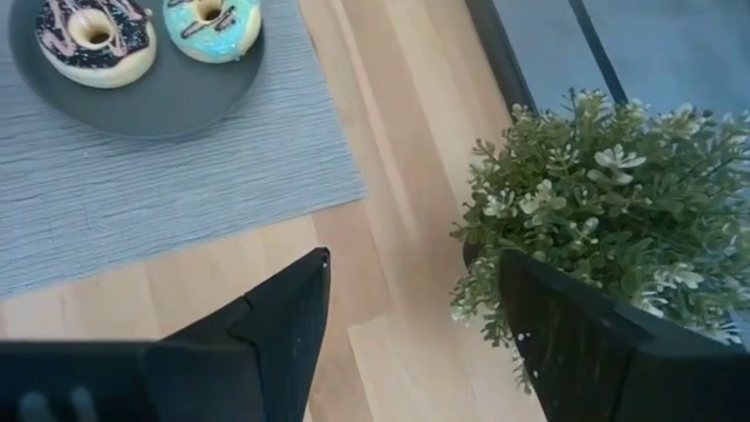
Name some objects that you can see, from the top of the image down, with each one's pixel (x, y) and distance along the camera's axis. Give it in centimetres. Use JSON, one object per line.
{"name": "blue frosted donut", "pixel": [205, 31], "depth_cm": 31.9}
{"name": "dark frosted donut", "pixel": [96, 43], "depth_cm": 30.8}
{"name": "dark gray plate", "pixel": [181, 94], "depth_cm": 33.1}
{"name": "blue gray placemat", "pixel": [76, 202], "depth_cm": 30.0}
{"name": "green potted plant", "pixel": [649, 213], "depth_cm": 19.1}

